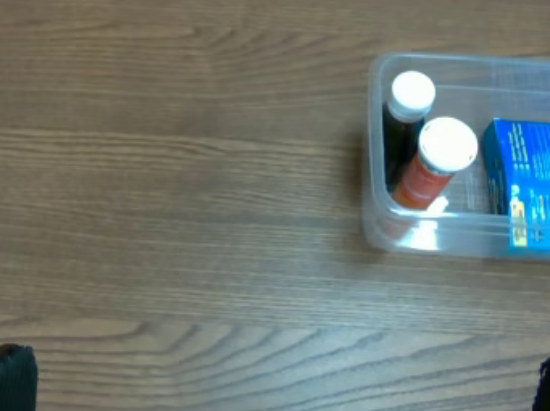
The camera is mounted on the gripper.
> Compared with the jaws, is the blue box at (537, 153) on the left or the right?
Right!
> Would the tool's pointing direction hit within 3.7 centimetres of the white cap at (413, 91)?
no
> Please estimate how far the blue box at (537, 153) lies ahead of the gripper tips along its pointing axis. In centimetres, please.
Looks like 32.5 centimetres.
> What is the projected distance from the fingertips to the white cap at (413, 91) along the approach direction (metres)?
Roughly 0.272 metres.
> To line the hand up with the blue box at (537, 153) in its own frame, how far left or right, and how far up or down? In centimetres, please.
It's 20.5 centimetres right and 8.8 centimetres down.
